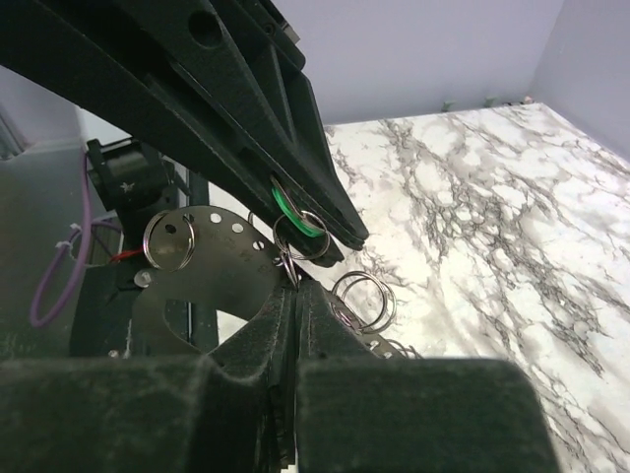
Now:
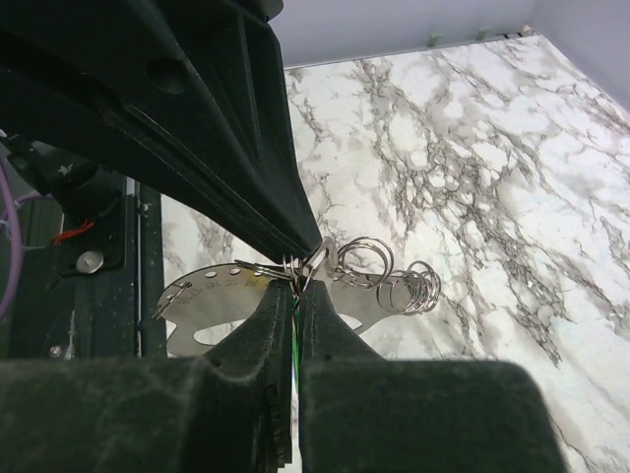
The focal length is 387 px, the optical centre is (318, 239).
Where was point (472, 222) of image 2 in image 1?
[500, 249]
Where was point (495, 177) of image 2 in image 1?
[516, 213]
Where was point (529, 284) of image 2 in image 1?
[561, 302]
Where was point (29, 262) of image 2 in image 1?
[90, 277]
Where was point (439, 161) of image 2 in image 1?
[463, 199]
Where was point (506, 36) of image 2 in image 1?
[510, 104]
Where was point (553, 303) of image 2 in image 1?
[587, 319]
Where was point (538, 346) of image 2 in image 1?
[579, 357]
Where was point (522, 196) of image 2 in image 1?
[543, 228]
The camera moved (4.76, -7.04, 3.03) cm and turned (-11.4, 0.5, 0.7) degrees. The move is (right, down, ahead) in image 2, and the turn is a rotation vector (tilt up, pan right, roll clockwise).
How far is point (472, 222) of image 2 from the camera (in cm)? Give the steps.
Same point in image 1: (500, 249)
Lens distortion: small
With the camera's turn undone = (500, 249) rotated by (11.4, -0.5, -0.7) degrees = (498, 169)
Disparity in y = 169 - 222 = -53 px
Pixels from centre = 169 - 239 = -70 px
Depth = (focal length × move down - pixels from centre × move ahead) / disparity = (387 × (-7.04) - (-70) × 3.03) / (-53) = (-2724.48 - (-212.1)) / (-53) = -2512.38 / (-53) = 47.4 cm
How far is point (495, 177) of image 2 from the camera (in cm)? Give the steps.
Same point in image 1: (516, 213)
Lens distortion: small
With the camera's turn undone = (516, 213) rotated by (11.4, -0.5, -0.7) degrees = (518, 131)
Disparity in y = 131 - 177 = -46 px
Pixels from centre = 131 - 239 = -108 px
Depth = (focal length × move down - pixels from centre × move ahead) / disparity = (387 × (-7.04) - (-108) × 3.03) / (-46) = (-2724.48 - (-327.24)) / (-46) = -2397.24 / (-46) = 52.1 cm
